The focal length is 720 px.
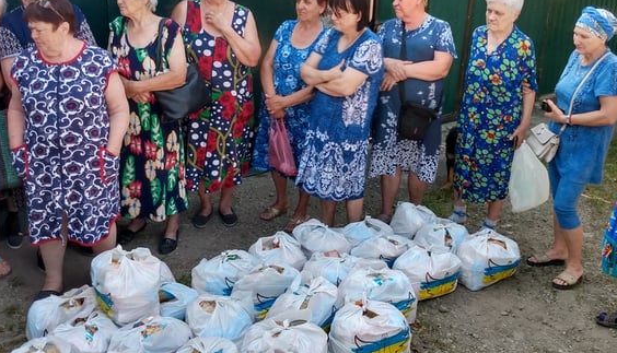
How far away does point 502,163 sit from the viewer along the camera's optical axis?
4663mm

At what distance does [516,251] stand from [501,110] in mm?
897

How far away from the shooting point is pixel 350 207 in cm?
468

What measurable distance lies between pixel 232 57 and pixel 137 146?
0.81 metres

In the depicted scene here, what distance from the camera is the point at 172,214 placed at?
4.54 meters

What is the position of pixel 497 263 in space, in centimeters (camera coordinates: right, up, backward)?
(112, -52, -423)

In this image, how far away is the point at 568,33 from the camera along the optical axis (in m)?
8.24

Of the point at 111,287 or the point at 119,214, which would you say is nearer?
the point at 111,287

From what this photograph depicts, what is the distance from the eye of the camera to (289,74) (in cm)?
453

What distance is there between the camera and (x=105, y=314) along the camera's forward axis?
3.59 meters

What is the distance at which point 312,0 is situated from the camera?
435cm

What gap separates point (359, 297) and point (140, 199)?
1543mm

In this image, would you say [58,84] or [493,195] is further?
[493,195]

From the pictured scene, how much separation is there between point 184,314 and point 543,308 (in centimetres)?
204

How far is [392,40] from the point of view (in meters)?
4.49

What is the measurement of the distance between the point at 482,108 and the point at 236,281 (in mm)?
1932

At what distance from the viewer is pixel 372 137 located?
480 centimetres

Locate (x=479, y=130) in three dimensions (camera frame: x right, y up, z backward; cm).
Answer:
(111, 30, -462)

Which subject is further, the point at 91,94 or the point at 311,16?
the point at 311,16

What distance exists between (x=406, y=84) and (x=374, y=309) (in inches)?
63.5

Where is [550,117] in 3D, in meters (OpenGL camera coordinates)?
(1.39, 0.34, -4.04)
